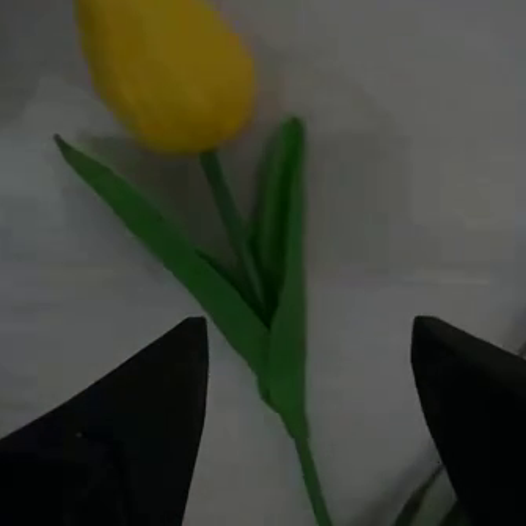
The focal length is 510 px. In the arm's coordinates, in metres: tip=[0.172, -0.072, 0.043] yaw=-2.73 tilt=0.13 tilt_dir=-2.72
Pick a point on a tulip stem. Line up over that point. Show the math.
Tulip stem: pixel (237, 234)
Spot straight below the gripper: (280, 257)
Offset right in the image ≈ -0.012 m
Offset up in the image ≈ 0.007 m
Image right, in the arm's axes = (cos(yaw), sin(yaw)) = (cos(-2.73), sin(-2.73)) = (-0.916, -0.400)
Image up, in the arm's axes = (-sin(yaw), cos(yaw)) = (0.400, -0.916)
Move = offset right × image right + offset up × image up = -0.012 × (-0.916, -0.400) + 0.007 × (0.400, -0.916) = (0.014, -0.002) m
Goal = tip + move = (0.172, -0.072) + (0.014, -0.002) = (0.186, -0.074) m
Distance to move = √(0.014² + (-0.002)²) = 0.014 m
Lined up to begin with (within 0.02 m)? 0.014 < 0.02, so yes
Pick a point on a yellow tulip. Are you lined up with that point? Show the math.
Yellow tulip: pixel (167, 57)
Spot straight below the gripper: (280, 257)
Offset right in the image ≈ -0.029 m
Offset up in the image ≈ 0.057 m
Image right, in the arm's axes = (cos(yaw), sin(yaw)) = (cos(-2.73), sin(-2.73)) = (-0.916, -0.400)
Image up, in the arm's axes = (-sin(yaw), cos(yaw)) = (0.400, -0.916)
Move = offset right × image right + offset up × image up = -0.029 × (-0.916, -0.400) + 0.057 × (0.400, -0.916) = (0.049, -0.041) m
Goal = tip + move = (0.172, -0.072) + (0.049, -0.041) = (0.221, -0.113) m
Distance to move = √(0.049² + (-0.041)²) = 0.064 m
Lined up (within 0.02 m)? 0.064 ≥ 0.02, so no
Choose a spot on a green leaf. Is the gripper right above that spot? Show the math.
Green leaf: pixel (212, 291)
Spot straight below the gripper: (280, 257)
Offset right in the image ≈ -0.020 m
Offset up in the image ≈ -0.012 m
Image right, in the arm's axes = (cos(yaw), sin(yaw)) = (cos(-2.73), sin(-2.73)) = (-0.916, -0.400)
Image up, in the arm's axes = (-sin(yaw), cos(yaw)) = (0.400, -0.916)
Move = offset right × image right + offset up × image up = -0.020 × (-0.916, -0.400) + (-0.012) × (0.400, -0.916) = (0.014, 0.019) m
Goal = tip + move = (0.172, -0.072) + (0.014, 0.019) = (0.186, -0.053) m
Distance to move = √(0.014² + 0.019²) = 0.024 m
Lined up (within 0.02 m)? 0.024 ≥ 0.02, so no
